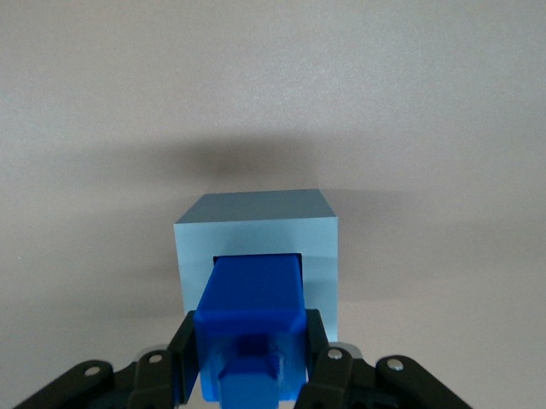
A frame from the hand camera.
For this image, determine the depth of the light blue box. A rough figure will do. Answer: 182 millimetres.
